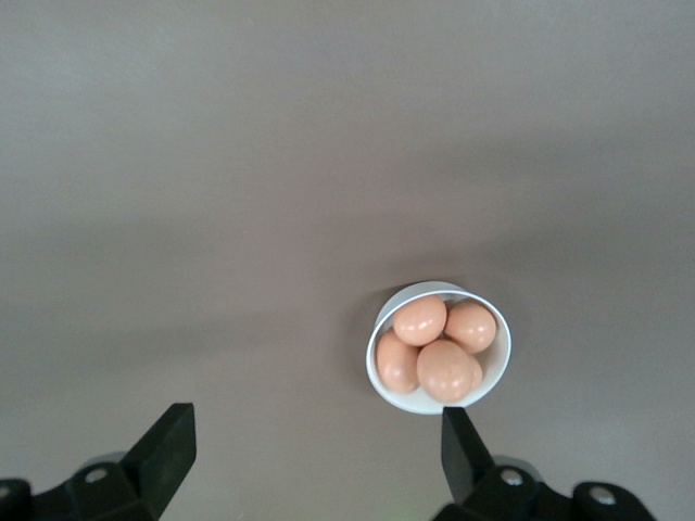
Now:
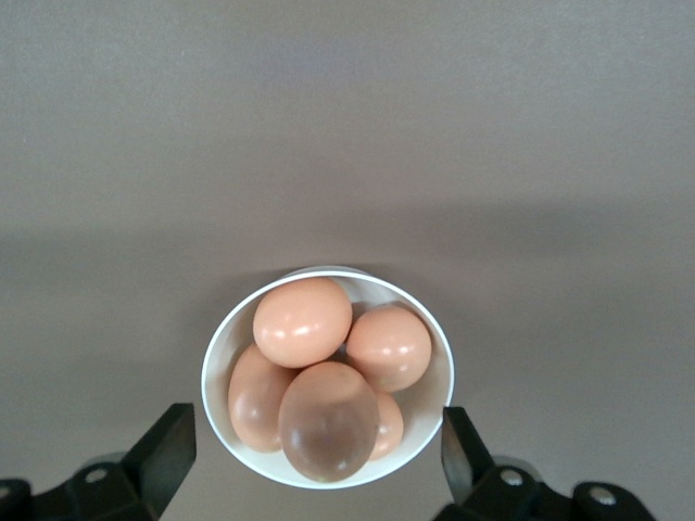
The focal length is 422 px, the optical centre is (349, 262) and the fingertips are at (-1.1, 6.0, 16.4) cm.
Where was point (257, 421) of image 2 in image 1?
[400, 377]
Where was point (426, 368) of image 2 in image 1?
[493, 337]
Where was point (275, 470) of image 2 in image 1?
[416, 404]
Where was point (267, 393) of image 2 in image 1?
[405, 361]
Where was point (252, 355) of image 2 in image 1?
[389, 340]
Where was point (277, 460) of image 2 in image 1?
[417, 397]
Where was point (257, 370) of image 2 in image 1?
[396, 349]
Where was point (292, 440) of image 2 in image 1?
[429, 382]
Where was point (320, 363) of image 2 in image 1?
[433, 341]
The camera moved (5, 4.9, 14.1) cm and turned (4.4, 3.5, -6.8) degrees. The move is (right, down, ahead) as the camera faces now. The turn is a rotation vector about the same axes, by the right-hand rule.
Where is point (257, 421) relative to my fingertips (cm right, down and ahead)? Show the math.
Match in image 1: (400, 377)
Lens distortion: small
With the camera's turn undone = (400, 377) rotated by (-4.4, -3.5, 6.8) degrees = (359, 416)
Shift in x = 359 − 257 = 102 px
Pixels from centre = 359 − 349 = 10 px
Depth = (focal length × move right − pixels from centre × move ahead) ÷ shift = (422 × 5 − 10 × 14.1) ÷ 102 = (2110 − 141) ÷ 102 = 1969 ÷ 102 = 19.3 cm
Right of the camera = (x − centre x) × depth ÷ focal length = (257 − 349) × 19.3 ÷ 422 = -4.2 cm
Down from the camera = (y − centre y) × depth ÷ focal length = (421 − 262) × 19.3 ÷ 422 = 7.3 cm
From the fingertips = (right, down, depth) − fingertips = (-4.2, 7.3, 19.3) − (-1.1, 6.0, 16.4) = (-3.1, 1.3, 2.9) cm
Would the fingertips close on that exact spot? no
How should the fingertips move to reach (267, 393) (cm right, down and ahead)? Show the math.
Match in image 1: (405, 361)
Lens distortion: small
With the camera's turn undone = (405, 361) rotated by (-4.4, -3.5, 6.8) degrees = (366, 400)
Shift in x = 366 − 267 = 99 px
Pixels from centre = 366 − 349 = 17 px
Depth = (focal length × move right − pixels from centre × move ahead) ÷ shift = (422 × 5 − 17 × 14.1) ÷ 99 = (2110 − 239.7) ÷ 99 = 1870.3 ÷ 99 = 18.9 cm
Right of the camera = (x − centre x) × depth ÷ focal length = (267 − 349) × 18.9 ÷ 422 = -3.7 cm
Down from the camera = (y − centre y) × depth ÷ focal length = (393 − 262) × 18.9 ÷ 422 = 5.9 cm
From the fingertips = (right, down, depth) − fingertips = (-3.7, 5.9, 18.9) − (-1.1, 6.0, 16.4) = (-2.6, -0.1, 2.5) cm
Would the fingertips close on that exact spot? no
